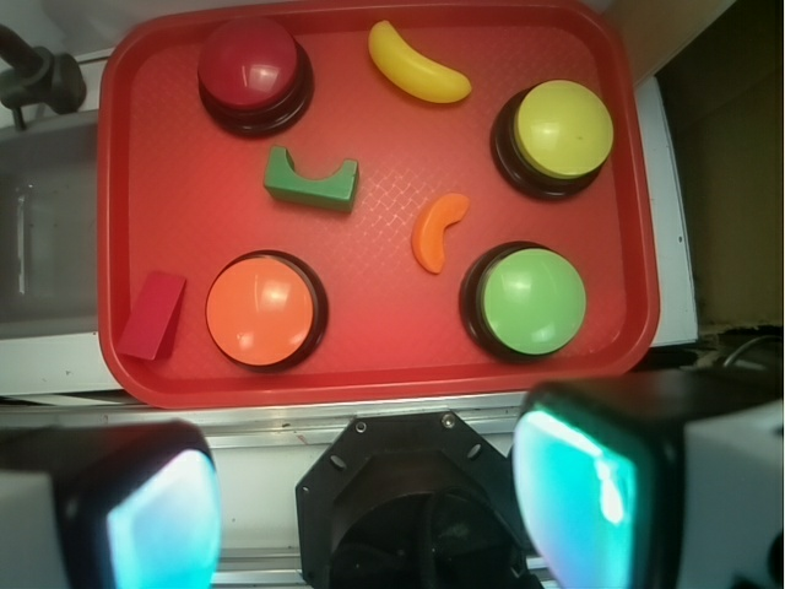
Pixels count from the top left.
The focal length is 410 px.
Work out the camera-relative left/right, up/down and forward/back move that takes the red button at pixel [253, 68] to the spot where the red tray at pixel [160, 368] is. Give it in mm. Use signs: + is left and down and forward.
74, 210, 22

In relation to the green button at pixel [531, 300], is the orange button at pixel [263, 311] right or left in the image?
left

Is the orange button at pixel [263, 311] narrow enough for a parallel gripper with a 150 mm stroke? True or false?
True

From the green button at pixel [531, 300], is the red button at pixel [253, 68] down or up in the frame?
up

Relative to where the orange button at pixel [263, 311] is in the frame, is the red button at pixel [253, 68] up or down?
up

